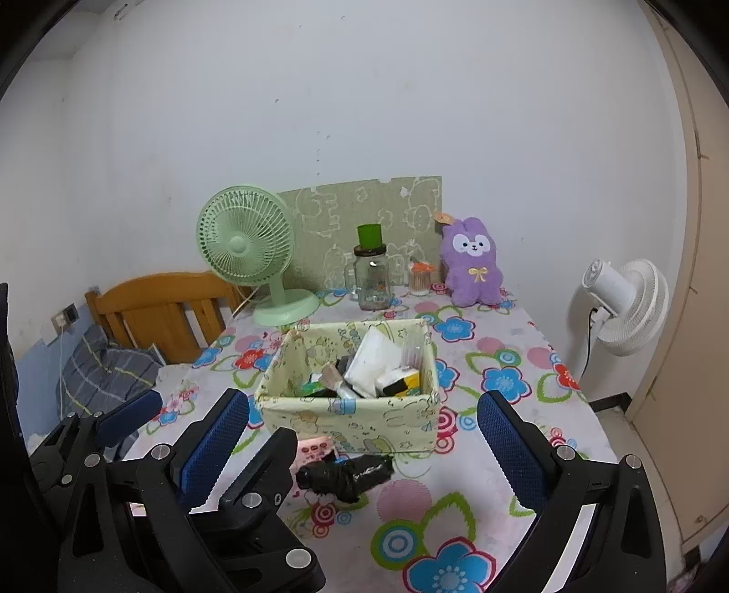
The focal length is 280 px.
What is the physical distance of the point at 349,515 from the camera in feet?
0.79

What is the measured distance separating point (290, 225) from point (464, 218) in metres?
0.43

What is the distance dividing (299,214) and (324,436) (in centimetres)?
57.8

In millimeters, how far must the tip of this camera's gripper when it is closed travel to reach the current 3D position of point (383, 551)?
205

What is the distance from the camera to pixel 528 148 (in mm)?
546

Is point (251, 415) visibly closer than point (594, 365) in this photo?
Yes

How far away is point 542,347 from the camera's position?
0.43m

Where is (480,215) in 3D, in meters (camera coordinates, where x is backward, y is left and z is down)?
(-0.652, -0.305, -0.252)

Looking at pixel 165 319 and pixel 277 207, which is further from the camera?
pixel 165 319

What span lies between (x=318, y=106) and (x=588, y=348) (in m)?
0.98

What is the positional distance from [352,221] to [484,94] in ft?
1.63

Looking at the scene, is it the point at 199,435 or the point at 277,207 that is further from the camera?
the point at 277,207

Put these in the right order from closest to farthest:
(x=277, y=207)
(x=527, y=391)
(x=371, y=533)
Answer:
(x=371, y=533)
(x=527, y=391)
(x=277, y=207)

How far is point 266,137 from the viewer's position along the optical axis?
596mm

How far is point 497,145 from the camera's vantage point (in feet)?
1.83

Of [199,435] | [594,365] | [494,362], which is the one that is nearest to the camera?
[199,435]

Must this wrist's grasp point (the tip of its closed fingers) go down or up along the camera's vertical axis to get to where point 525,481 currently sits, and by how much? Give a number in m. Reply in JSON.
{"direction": "down", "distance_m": 0.017}

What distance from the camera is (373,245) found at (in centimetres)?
58.2

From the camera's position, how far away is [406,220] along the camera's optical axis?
26.79 inches

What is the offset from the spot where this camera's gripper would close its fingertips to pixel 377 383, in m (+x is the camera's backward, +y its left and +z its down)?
(-0.182, -0.016, 0.043)

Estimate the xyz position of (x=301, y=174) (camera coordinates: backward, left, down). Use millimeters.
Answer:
(-642, 155, -353)

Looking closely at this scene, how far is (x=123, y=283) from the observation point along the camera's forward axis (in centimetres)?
80.6

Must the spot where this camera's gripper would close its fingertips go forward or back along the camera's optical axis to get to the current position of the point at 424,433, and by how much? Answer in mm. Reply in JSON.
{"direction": "forward", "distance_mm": 149}

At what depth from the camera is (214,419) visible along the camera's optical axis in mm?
85

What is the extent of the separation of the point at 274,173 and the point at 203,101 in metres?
0.35

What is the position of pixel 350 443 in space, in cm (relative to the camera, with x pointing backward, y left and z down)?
(-29.6, 1.3, 14.8)

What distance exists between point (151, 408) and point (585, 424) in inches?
18.53
